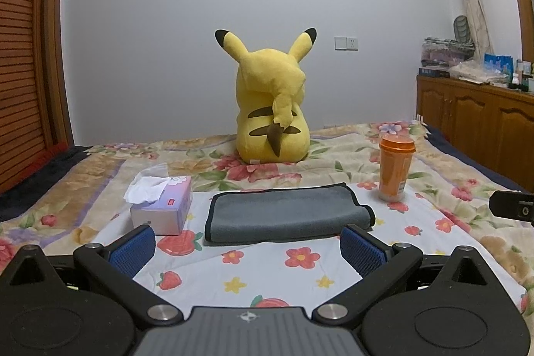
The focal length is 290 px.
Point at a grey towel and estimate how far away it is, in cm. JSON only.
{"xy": [285, 212], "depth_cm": 55.5}
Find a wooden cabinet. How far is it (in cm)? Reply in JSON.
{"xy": [486, 121], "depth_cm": 120.5}
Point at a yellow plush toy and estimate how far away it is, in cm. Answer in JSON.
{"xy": [271, 113], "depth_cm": 87.6}
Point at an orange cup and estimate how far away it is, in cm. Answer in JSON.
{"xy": [395, 173], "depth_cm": 56.6}
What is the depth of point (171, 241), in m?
0.49
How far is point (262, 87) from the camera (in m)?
0.84
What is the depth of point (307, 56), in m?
1.82
